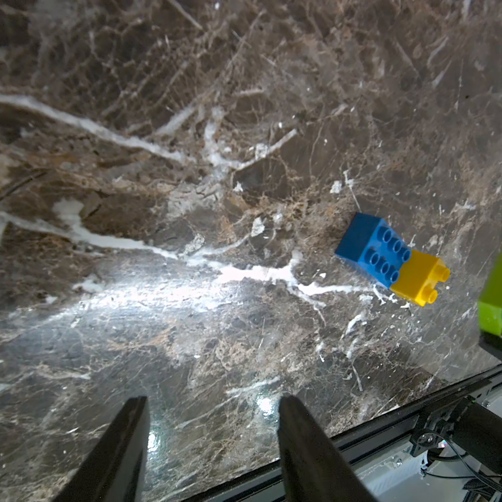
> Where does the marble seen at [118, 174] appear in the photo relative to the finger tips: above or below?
above
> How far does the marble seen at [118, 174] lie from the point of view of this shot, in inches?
4.8
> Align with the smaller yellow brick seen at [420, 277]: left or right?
right
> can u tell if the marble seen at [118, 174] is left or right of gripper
left
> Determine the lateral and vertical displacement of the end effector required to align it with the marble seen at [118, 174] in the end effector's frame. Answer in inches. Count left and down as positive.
[1.6, -2.4]
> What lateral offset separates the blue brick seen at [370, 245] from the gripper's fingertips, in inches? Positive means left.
-4.2
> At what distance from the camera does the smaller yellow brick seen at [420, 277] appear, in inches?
7.8
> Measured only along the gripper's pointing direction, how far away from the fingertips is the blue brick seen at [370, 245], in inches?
4.2
